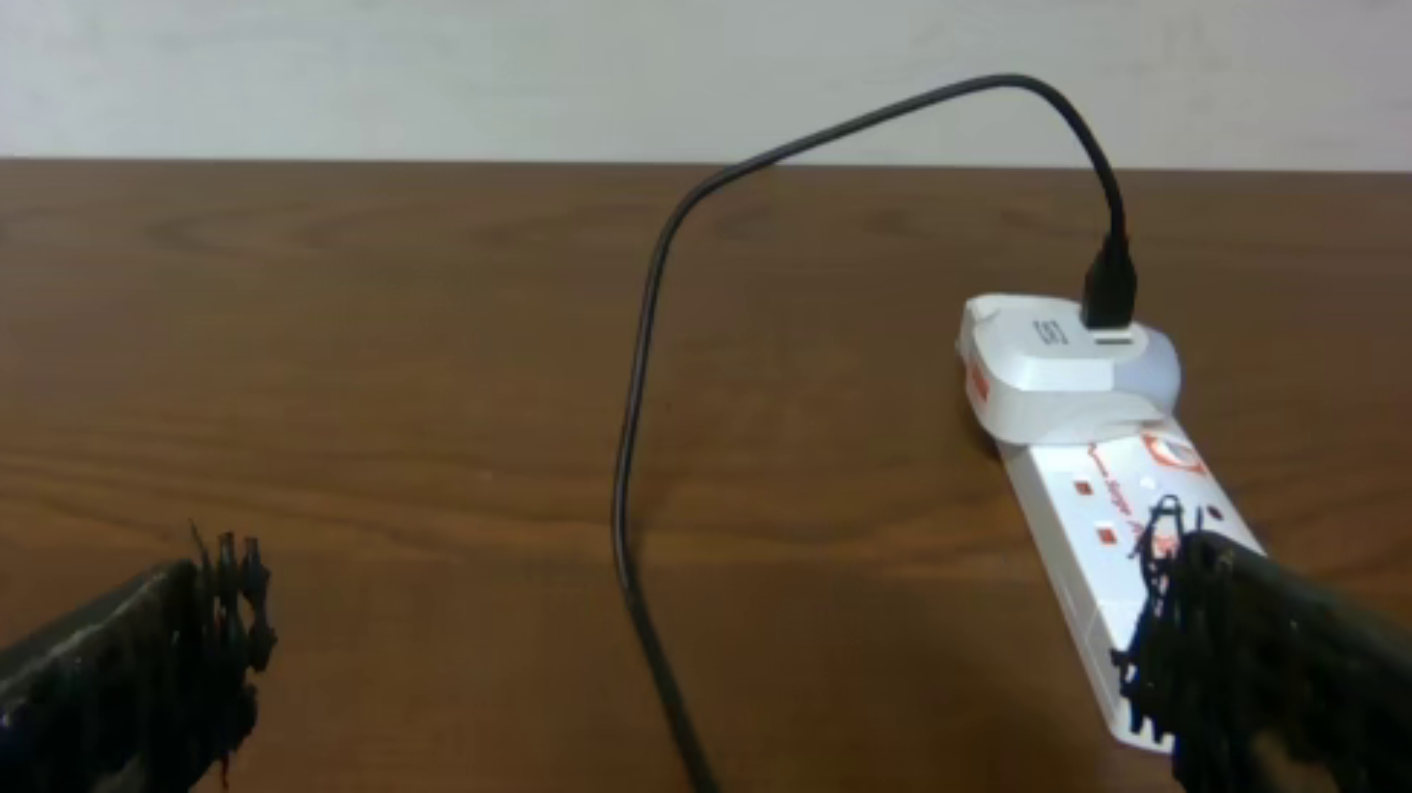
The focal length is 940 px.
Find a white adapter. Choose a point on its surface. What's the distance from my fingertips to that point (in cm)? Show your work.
Where the fingertips would meet: at (666, 638), depth ≈ 9.5 cm
White adapter: at (1072, 386), depth ≈ 32.4 cm
Forward = object depth − fingertip depth = 32.4 − 9.5 = 22.9 cm
Right of the fingertips ≈ 14.0 cm
Down from the fingertips ≈ -0.3 cm
Total distance = √(forward² + right² + down²) = √(22.9² + 14.0² + (-0.3)²) = 26.8 cm
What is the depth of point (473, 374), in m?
0.417
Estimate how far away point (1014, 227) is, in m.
0.521
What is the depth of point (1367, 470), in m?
0.347
